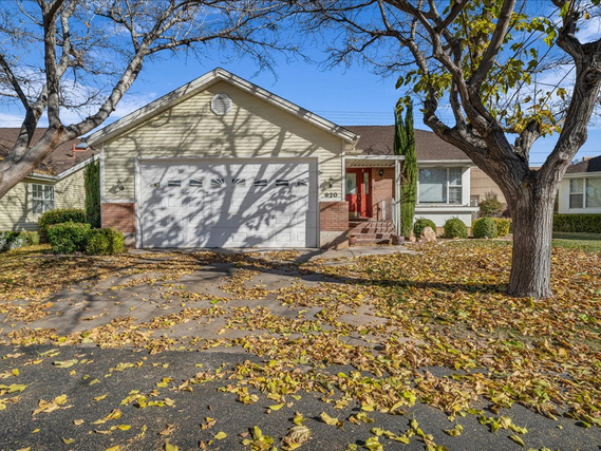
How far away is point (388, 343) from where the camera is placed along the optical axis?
13.3 feet

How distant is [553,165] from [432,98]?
2402mm

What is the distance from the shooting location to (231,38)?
10117 millimetres

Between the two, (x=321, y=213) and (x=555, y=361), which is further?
(x=321, y=213)

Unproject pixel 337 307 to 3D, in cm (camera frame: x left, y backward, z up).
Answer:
(-55, -542, -123)

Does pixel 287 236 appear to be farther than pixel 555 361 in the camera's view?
Yes

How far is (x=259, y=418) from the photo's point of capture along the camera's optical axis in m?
2.75

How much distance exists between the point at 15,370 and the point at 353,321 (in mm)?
3708

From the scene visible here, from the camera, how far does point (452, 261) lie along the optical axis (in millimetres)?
8332

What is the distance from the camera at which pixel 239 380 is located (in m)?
3.34

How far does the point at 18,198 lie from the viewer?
1587 cm

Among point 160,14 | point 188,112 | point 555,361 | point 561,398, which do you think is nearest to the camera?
point 561,398

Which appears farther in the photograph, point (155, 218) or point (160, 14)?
point (155, 218)

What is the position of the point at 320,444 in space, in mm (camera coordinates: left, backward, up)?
(-137, -2469, -1483)

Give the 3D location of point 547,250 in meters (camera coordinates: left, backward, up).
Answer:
(-3.65, -5.31, -0.37)

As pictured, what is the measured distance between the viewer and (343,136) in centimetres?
1077

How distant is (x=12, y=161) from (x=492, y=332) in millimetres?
9231

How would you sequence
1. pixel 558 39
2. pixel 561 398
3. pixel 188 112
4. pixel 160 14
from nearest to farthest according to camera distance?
pixel 561 398
pixel 558 39
pixel 160 14
pixel 188 112

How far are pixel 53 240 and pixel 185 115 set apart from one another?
5.12m

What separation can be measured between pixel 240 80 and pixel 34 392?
9547mm

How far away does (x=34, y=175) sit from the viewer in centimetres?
1526

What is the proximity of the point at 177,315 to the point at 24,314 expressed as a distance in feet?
7.38

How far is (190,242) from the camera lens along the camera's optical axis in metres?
11.3
